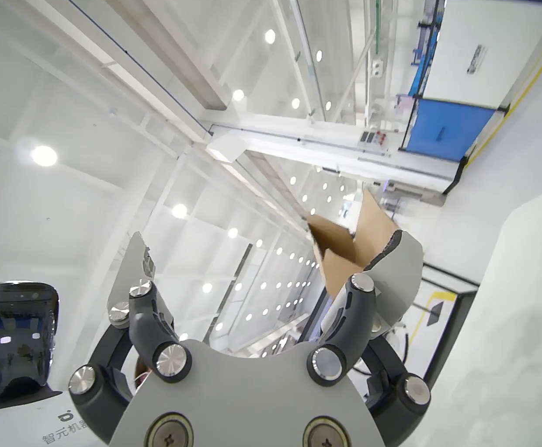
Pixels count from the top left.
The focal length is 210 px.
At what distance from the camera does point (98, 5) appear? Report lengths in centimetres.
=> I'd say 180 cm.
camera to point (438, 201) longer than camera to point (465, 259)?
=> Yes
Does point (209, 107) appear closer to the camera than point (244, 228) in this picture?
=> Yes
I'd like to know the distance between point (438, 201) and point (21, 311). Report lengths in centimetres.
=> Just about 484 cm.
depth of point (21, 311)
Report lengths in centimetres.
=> 34 cm from the camera.
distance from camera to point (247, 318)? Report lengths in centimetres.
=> It's 579 cm away.
